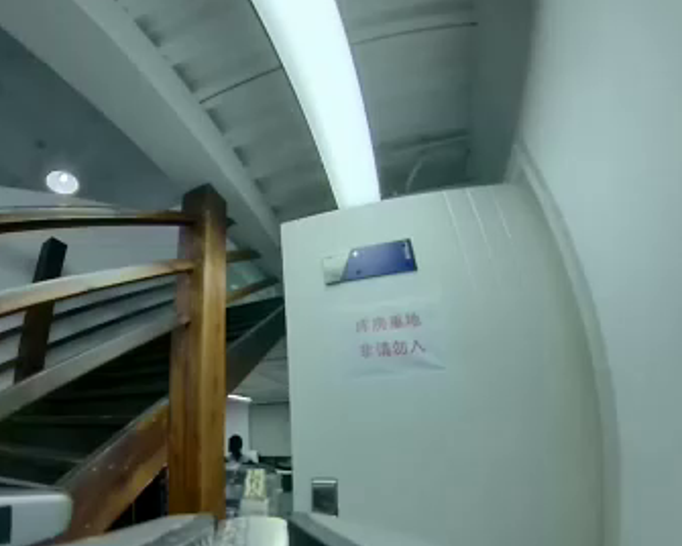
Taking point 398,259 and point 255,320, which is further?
point 255,320

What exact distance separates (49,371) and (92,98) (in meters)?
0.921

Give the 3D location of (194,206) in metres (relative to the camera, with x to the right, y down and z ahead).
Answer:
(-0.602, -0.308, 1.240)

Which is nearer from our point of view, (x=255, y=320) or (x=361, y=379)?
(x=361, y=379)

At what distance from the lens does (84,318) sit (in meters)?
1.716

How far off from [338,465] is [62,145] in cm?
229.4

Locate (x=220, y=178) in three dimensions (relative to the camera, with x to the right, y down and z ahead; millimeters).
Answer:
(-496, -431, 1293)

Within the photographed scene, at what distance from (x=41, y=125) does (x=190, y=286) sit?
1.514 metres

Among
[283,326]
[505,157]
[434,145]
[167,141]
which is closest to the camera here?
[167,141]

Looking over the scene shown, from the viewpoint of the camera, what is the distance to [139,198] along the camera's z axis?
201.9 centimetres

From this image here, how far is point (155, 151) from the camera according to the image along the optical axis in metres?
1.078

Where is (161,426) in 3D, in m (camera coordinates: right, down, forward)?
(-0.572, 0.486, 0.794)

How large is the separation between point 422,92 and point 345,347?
3.744 ft

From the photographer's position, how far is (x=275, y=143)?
1.477 metres

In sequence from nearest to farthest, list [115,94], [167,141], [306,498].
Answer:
[306,498] < [115,94] < [167,141]

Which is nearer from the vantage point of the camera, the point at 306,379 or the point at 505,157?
the point at 306,379

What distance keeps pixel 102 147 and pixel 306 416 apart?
2.010 m

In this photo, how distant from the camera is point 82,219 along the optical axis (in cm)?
62.0

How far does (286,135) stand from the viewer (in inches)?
57.05

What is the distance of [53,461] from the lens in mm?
524

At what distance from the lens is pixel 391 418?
769 millimetres

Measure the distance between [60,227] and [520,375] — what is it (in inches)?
48.63

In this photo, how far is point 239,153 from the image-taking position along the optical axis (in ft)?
4.818
